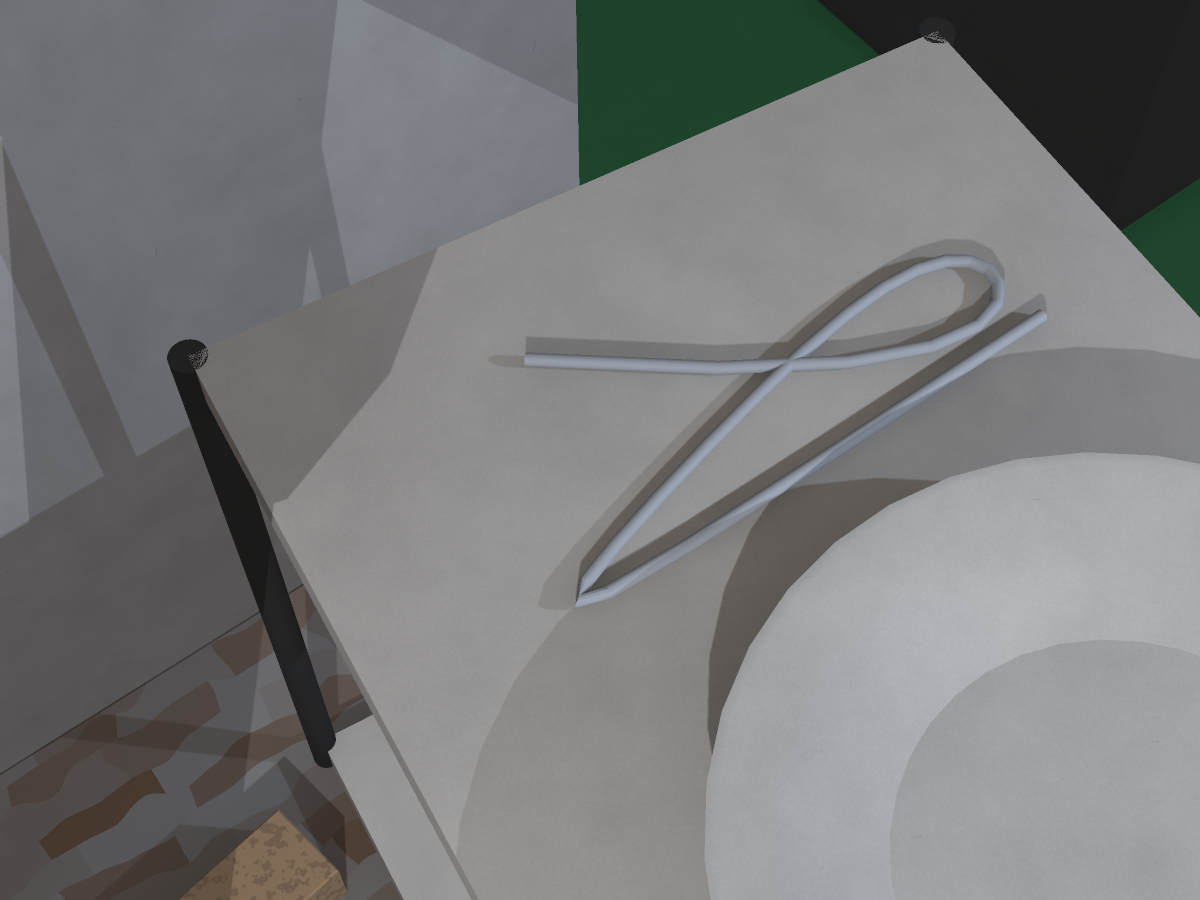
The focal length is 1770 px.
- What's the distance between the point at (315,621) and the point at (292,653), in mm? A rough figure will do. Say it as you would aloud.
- one hundred thirty-eight millimetres
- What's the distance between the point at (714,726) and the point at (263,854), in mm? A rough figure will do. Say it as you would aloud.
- three hundred thirty-four millimetres
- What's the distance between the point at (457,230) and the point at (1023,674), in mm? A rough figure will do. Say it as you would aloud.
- seven hundred sixty-eight millimetres
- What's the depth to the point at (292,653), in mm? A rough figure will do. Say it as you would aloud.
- six hundred eighty-eight millimetres
